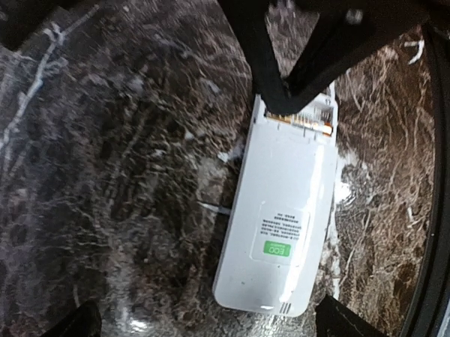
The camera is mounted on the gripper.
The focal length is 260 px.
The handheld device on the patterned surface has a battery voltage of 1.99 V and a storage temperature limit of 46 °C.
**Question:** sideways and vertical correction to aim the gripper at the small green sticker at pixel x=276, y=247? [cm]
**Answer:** The move is 3.6 centimeters to the right and 0.2 centimeters up.

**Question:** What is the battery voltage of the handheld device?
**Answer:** The battery voltage of the handheld device is 1.99 V.

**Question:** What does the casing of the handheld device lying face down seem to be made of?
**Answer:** Plastic

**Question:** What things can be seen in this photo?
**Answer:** A remote control, a gripper and a stone-look surface

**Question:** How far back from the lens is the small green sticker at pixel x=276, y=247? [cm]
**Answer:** 12.9 centimeters from the camera.

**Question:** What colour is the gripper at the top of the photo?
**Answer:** Black

